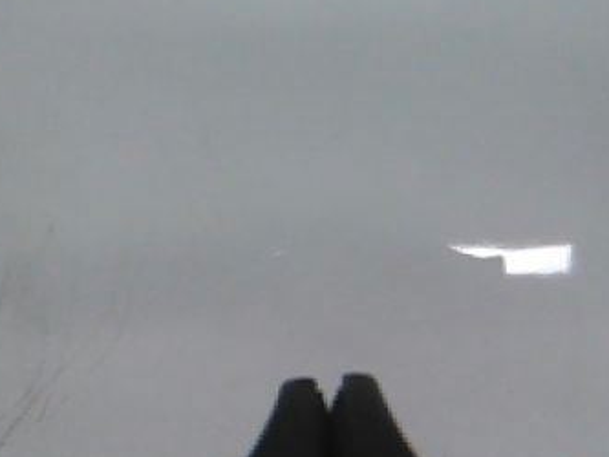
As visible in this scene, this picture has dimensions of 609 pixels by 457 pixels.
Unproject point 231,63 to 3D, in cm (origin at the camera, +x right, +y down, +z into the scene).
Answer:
(-2.5, -5.6, 30.3)

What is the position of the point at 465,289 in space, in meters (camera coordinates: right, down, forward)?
(0.055, 0.021, 0.303)

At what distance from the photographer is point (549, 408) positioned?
0.996 feet

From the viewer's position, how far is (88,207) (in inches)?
12.26

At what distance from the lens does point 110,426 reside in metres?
0.316

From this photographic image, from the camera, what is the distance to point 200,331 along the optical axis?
31.2 cm

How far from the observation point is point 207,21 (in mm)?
303

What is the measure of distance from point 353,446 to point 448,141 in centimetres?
21.8

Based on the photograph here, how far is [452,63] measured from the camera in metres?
0.298

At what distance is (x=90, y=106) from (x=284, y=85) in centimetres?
6.7

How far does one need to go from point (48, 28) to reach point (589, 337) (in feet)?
0.693

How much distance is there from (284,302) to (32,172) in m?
0.098

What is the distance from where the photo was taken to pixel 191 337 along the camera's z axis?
312 millimetres

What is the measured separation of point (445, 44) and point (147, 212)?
11.7cm

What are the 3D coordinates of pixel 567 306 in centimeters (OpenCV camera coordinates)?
(8.9, 2.6, 30.1)

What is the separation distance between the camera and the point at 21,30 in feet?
1.010

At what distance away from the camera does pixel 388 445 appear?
9.4 cm

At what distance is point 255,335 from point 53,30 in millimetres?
125

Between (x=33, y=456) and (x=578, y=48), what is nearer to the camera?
(x=578, y=48)

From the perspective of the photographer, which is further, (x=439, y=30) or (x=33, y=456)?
(x=33, y=456)
